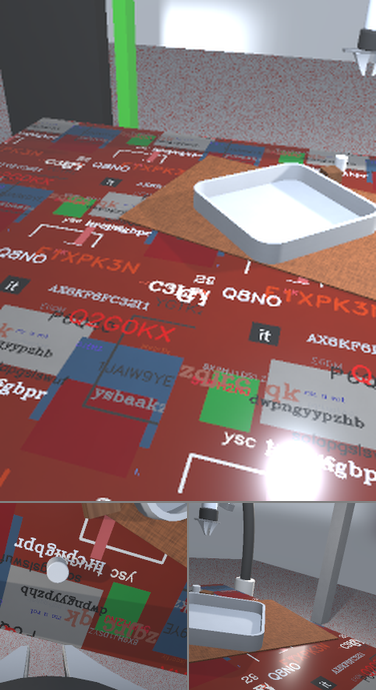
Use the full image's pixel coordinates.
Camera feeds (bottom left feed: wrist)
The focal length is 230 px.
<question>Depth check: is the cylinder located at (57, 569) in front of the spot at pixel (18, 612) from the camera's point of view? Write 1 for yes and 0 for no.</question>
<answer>1</answer>
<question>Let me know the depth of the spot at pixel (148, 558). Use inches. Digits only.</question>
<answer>12.8</answer>
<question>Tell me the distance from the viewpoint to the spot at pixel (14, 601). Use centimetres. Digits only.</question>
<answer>31.0</answer>
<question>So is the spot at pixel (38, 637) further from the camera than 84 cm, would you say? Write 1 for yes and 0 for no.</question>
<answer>0</answer>
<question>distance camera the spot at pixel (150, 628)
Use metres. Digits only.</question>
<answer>0.367</answer>
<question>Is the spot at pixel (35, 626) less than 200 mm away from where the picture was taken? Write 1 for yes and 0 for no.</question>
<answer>0</answer>
